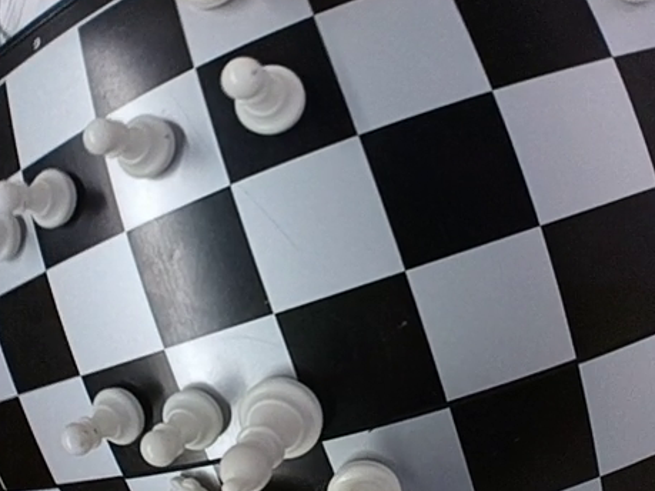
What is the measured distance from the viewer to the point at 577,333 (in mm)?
98

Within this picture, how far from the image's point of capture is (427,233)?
104 mm

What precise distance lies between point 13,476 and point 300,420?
11.8cm

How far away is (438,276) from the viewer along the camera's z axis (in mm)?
104

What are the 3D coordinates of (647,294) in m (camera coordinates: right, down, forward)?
(0.073, 0.010, 0.095)

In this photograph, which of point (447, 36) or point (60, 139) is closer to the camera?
point (447, 36)

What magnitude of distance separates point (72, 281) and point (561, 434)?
133 mm

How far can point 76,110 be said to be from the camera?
12.0cm

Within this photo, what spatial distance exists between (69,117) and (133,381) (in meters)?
0.07

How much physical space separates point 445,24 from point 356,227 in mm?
51

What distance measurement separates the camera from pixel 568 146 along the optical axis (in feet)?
0.32

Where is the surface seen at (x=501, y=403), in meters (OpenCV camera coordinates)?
(0.040, 0.036, 0.102)

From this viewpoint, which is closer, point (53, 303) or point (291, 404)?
point (291, 404)

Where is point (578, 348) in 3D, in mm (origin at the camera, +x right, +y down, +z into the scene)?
(57, 23, 98)

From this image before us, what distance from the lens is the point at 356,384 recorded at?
10.8 cm

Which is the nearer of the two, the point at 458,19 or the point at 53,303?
the point at 458,19

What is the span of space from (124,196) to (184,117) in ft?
0.08

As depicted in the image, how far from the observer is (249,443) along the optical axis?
86 mm

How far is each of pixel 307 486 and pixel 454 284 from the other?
0.202 ft

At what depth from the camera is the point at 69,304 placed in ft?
0.40

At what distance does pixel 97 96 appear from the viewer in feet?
0.39
